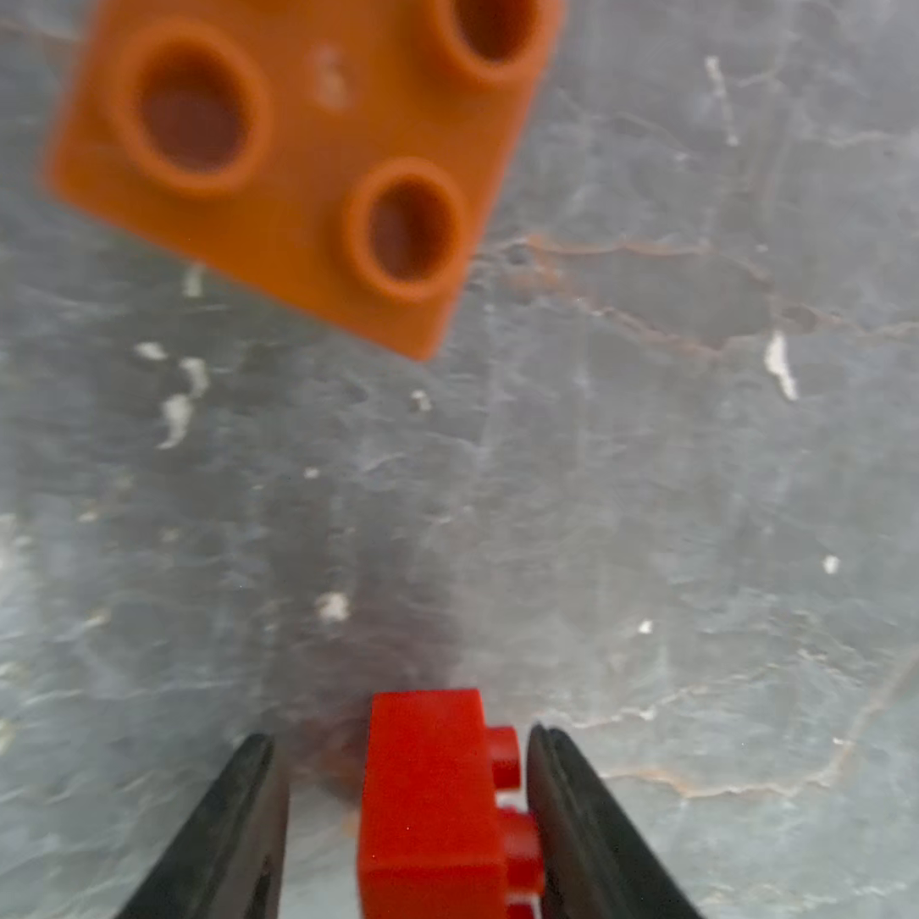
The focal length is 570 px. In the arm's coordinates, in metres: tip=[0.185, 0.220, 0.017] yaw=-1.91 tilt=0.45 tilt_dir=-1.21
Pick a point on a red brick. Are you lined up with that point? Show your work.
Red brick: pixel (429, 816)
Going straight down, the gripper lands at: (409, 759)
Offset right in the image ≈ -0.003 m
Offset up in the image ≈ 0.006 m (measured in the arm's xy plane; from this camera angle, the point appears below the landing spot)
Image right, in the arm's axes = (cos(yaw), sin(yaw)) = (cos(-1.91), sin(-1.91)) = (-0.333, -0.943)
Image up, in the arm's axes = (-sin(yaw), cos(yaw)) = (0.943, -0.333)
Move = offset right · image right + offset up · image up = -0.003 · (-0.333, -0.943) + 0.006 · (0.943, -0.333) = (0.007, 0.001) m
Goal = tip + move = (0.185, 0.220) + (0.007, 0.001) = (0.192, 0.221) m
Distance to move = √(0.007² + 0.001²) = 0.007 m
Lined up (within 0.02 m)? 0.007 < 0.02, so yes
